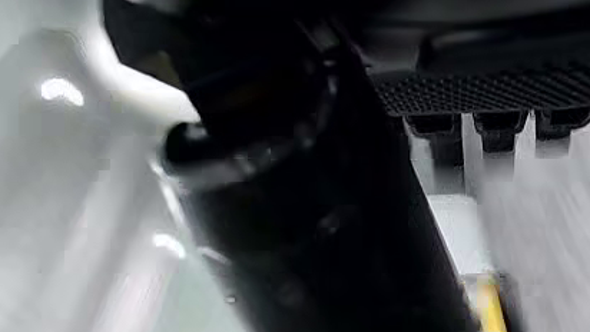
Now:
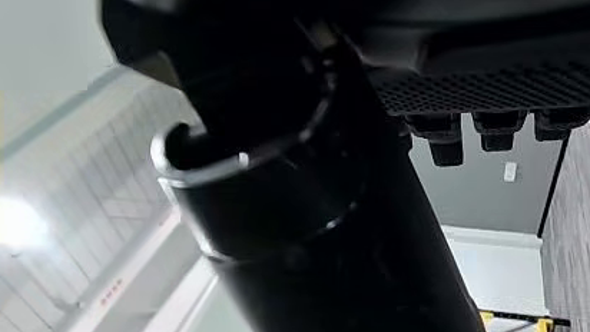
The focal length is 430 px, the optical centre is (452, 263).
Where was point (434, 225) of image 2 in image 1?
on the gripper
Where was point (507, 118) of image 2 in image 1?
on the gripper
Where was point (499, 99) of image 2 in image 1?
on the gripper
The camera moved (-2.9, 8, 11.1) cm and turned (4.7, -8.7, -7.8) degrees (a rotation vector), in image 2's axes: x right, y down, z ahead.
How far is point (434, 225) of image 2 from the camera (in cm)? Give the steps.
In image 1: it moves with the camera, so can't triangulate
Estimated depth ≈ 6.4 cm
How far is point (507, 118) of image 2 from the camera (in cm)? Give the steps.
In image 1: it moves with the camera, so can't triangulate
Estimated depth ≈ 11.3 cm
